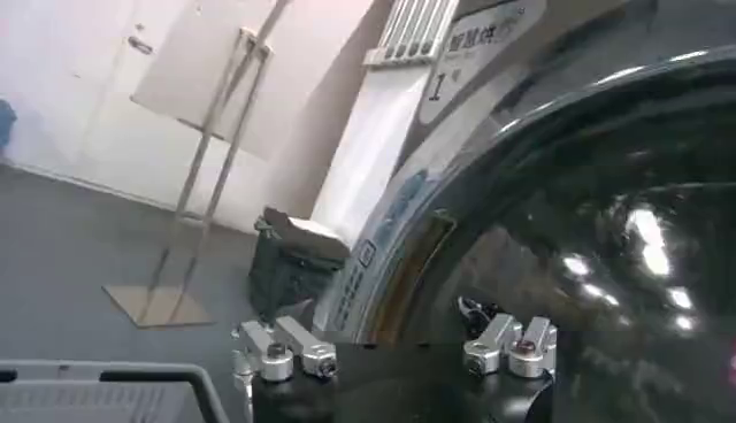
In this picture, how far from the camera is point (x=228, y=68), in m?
1.256 m
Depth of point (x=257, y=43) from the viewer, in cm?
127.2 cm
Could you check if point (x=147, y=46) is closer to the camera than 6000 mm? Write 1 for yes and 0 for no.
1
